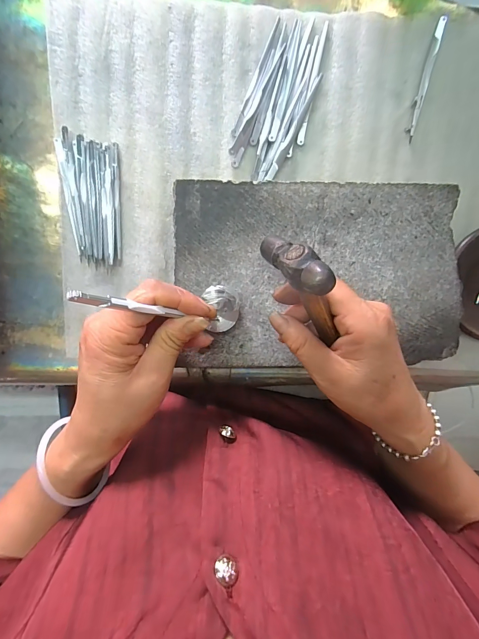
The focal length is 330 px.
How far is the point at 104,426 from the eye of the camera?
198 mm

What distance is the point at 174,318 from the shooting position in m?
0.218

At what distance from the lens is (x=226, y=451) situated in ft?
0.776

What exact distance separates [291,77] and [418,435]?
1.033ft

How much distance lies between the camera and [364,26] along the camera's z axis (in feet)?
0.950

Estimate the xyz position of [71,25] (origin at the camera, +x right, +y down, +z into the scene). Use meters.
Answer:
(-0.144, -0.252, 0.280)

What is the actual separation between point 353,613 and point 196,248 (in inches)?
9.61

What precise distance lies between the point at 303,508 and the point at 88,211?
29.7 cm

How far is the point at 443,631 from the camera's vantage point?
0.526ft

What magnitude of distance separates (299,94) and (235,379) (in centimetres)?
27.6

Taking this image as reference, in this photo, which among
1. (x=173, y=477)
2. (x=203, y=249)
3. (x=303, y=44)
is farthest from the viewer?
(x=303, y=44)

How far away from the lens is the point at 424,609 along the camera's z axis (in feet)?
0.553

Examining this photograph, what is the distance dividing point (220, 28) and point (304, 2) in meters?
0.079

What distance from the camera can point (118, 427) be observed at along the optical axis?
0.662 ft

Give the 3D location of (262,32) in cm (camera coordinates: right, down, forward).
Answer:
(2.1, -25.3, 28.7)

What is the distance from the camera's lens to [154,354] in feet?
0.693

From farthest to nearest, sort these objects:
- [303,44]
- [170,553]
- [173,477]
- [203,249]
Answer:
[303,44] > [203,249] > [173,477] > [170,553]

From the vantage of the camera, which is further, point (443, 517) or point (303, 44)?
point (303, 44)

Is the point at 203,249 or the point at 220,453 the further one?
the point at 203,249

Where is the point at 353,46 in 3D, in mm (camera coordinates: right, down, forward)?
(102, -244, 292)

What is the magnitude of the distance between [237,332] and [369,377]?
110mm

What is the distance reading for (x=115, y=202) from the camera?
0.989ft

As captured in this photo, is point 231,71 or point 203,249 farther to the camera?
point 231,71
